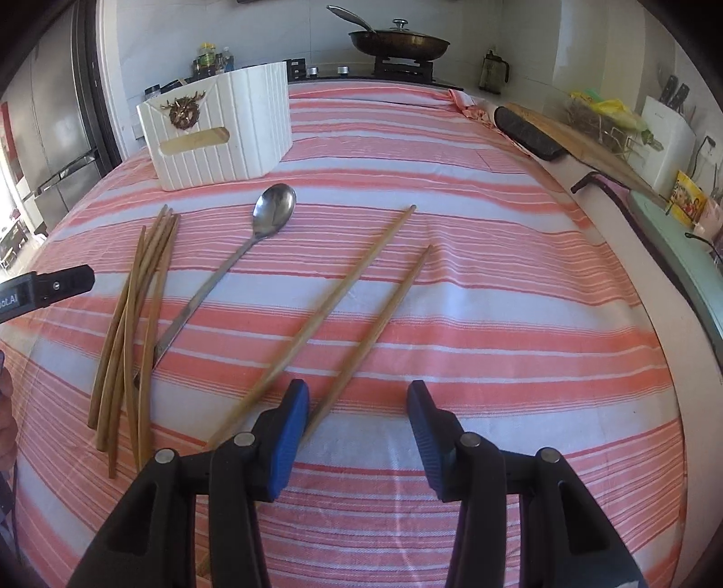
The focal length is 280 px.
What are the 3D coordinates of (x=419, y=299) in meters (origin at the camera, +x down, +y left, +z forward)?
(-0.008, -0.036, 0.157)

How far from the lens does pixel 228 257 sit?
0.179m

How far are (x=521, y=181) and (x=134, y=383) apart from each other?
0.394 metres

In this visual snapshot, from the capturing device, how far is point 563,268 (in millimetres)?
176

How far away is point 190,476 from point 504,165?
398 millimetres

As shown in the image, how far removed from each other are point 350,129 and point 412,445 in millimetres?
407

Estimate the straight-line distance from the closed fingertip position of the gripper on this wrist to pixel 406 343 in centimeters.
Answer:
3.4

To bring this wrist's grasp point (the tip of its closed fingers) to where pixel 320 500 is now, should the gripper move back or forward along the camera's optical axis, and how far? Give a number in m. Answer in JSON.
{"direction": "back", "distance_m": 0.036}

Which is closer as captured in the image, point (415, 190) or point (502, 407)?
point (502, 407)

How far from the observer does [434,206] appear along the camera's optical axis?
218 mm

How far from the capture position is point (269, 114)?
21.9cm

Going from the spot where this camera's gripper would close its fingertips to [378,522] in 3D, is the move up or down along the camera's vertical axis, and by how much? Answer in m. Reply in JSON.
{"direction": "down", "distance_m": 0.047}

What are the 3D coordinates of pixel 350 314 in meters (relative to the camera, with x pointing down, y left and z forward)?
(0.001, 0.003, 0.151)

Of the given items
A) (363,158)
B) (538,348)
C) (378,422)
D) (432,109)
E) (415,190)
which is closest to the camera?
(378,422)

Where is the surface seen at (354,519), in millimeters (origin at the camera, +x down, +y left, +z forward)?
(82, 1, 88)

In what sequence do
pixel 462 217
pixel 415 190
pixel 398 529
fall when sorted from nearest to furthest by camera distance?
1. pixel 398 529
2. pixel 462 217
3. pixel 415 190

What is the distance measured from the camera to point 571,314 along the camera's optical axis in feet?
0.492

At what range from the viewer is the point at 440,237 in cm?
19.2

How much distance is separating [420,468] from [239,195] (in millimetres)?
259

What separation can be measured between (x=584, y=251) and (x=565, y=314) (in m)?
0.090

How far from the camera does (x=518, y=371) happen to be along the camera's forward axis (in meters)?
0.128

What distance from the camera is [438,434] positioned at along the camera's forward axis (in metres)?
0.079

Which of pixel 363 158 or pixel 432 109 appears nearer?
pixel 363 158

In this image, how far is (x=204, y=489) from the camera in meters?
0.061

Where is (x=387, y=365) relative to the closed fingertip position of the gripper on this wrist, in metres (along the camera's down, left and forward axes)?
(-0.011, -0.014, 0.003)

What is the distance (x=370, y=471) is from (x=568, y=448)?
103mm

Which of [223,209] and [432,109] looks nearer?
[223,209]
